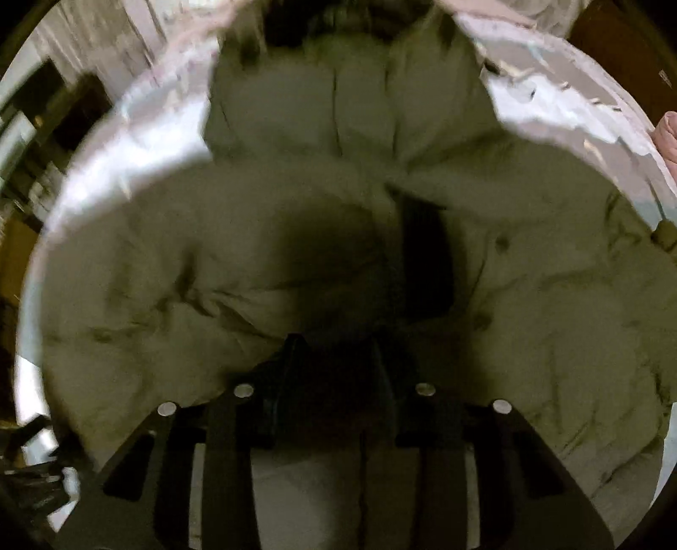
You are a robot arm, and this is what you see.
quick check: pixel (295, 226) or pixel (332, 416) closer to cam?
pixel (332, 416)

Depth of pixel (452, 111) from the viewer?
4.4 inches

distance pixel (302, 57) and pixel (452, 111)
3.7 inches

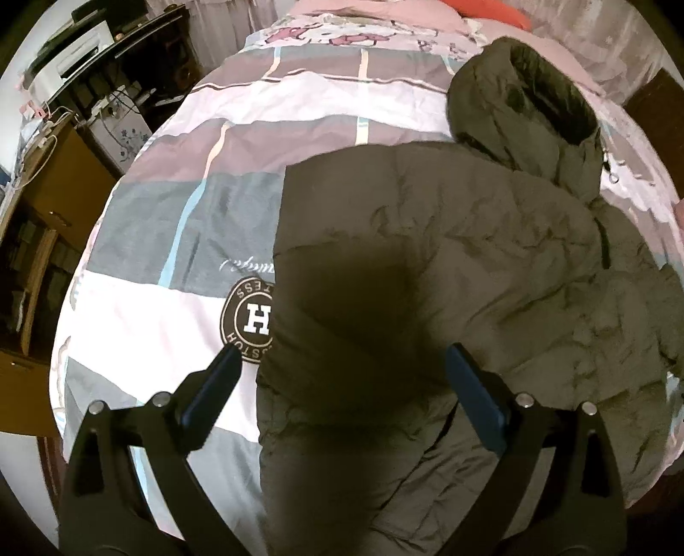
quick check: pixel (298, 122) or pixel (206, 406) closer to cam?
pixel (206, 406)

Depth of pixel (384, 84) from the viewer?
14.4 inches

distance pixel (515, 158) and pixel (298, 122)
11.6 inches

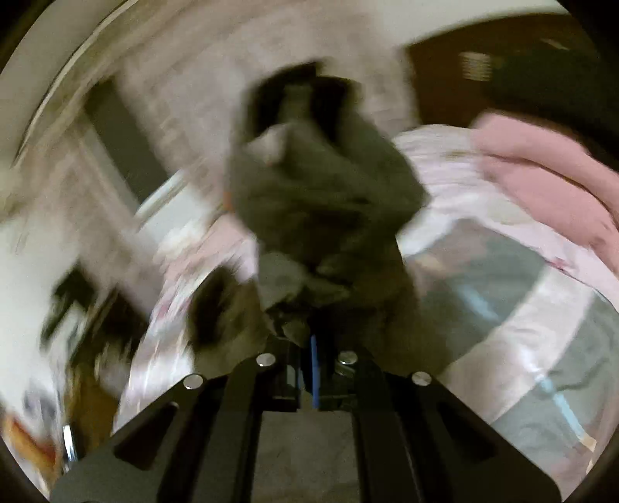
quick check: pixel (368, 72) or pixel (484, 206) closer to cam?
pixel (484, 206)

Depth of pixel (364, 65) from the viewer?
41.6 inches

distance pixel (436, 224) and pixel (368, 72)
44.3 inches

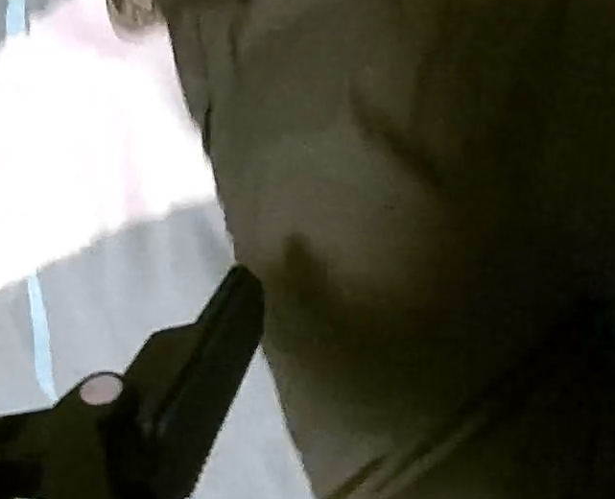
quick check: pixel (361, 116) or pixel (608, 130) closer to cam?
pixel (608, 130)

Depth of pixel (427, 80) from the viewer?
5.3 inches

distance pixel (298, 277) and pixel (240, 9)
3.3 inches

